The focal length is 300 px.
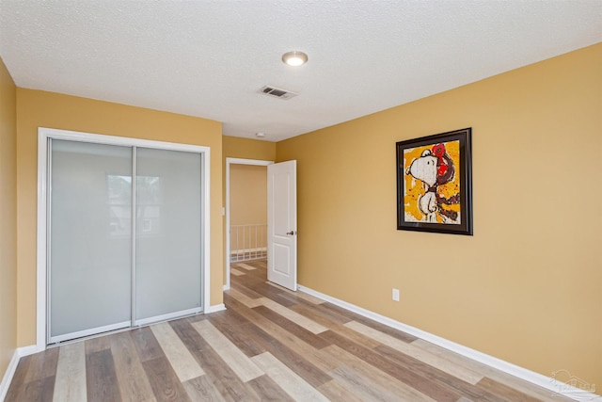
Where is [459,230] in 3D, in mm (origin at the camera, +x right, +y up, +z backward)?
(1459, -268, -2721)

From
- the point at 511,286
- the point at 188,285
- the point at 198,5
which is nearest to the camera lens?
the point at 198,5

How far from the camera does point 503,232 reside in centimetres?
245

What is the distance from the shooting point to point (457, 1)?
5.17 feet

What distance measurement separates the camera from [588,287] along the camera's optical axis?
204 centimetres

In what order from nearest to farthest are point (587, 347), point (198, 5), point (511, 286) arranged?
point (198, 5), point (587, 347), point (511, 286)

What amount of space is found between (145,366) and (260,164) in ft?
11.2

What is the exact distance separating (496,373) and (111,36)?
3.77 meters

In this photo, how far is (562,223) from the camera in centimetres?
216

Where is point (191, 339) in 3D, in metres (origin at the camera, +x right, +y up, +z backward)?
(-1.13, -1.43, -3.05)

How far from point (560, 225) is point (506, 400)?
51.4 inches

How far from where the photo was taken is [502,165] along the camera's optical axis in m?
2.46

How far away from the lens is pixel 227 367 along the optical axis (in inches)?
99.6

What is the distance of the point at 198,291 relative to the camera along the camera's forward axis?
12.4 feet

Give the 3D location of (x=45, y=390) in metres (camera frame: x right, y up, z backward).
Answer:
(-1.92, -1.42, -2.22)

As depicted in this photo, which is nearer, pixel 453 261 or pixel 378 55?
pixel 378 55

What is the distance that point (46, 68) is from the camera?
7.73 ft

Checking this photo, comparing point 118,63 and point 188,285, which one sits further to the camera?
point 188,285

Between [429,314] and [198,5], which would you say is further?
[429,314]

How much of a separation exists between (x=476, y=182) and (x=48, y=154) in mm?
4006

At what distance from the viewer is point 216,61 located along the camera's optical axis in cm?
226

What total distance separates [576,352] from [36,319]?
4482 millimetres

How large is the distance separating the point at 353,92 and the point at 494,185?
1.52 meters
